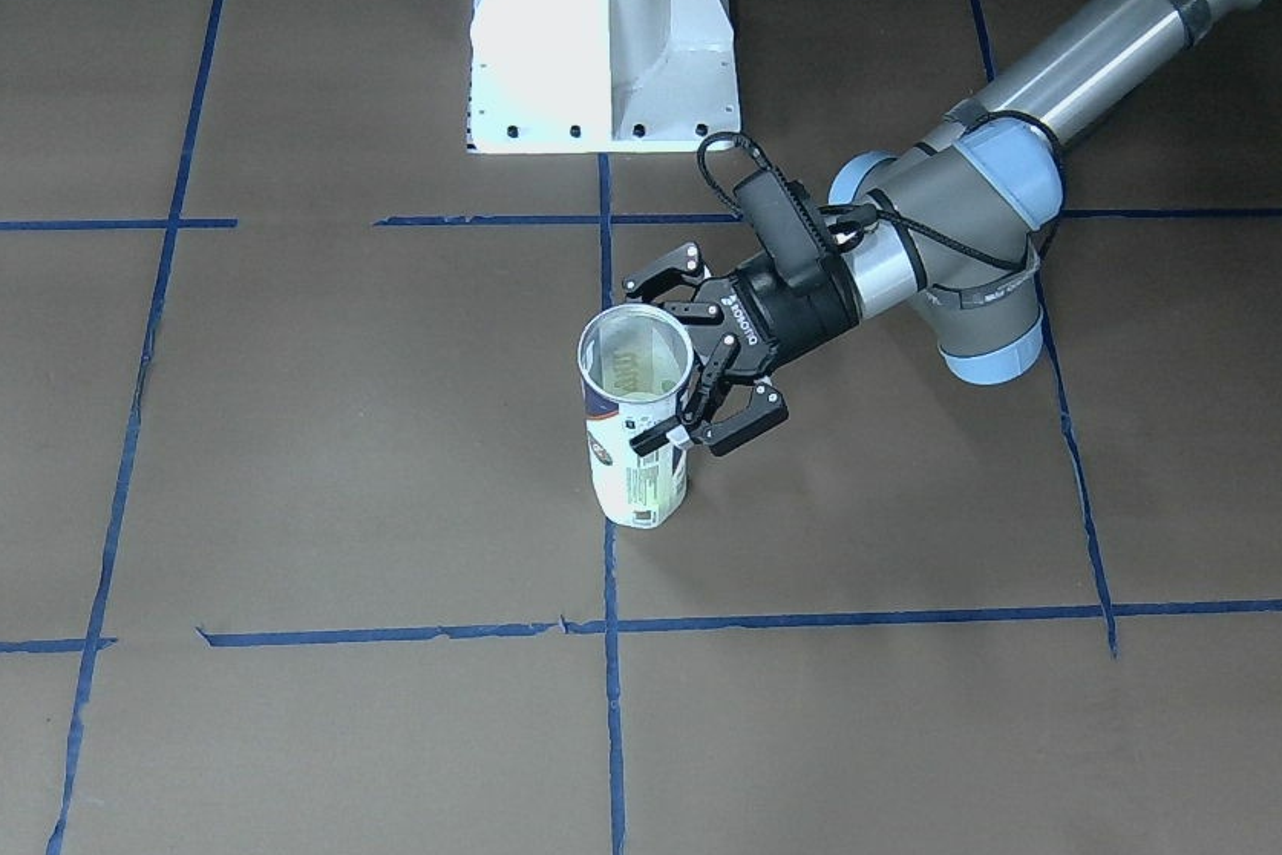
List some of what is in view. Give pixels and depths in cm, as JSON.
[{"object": "yellow Wilson tennis ball", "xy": [628, 368], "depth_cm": 76.5}, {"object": "clear tennis ball can", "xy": [636, 360], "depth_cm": 76.2}]
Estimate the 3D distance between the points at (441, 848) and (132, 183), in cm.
68.1
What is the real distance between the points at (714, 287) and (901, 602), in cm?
30.5
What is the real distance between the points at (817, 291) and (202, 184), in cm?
64.2
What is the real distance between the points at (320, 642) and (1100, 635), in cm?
61.6
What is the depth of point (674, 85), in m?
1.049
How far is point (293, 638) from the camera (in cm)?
81.9
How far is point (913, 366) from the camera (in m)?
0.943
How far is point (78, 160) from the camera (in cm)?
99.6
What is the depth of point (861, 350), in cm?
95.5
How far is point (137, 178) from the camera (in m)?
0.990
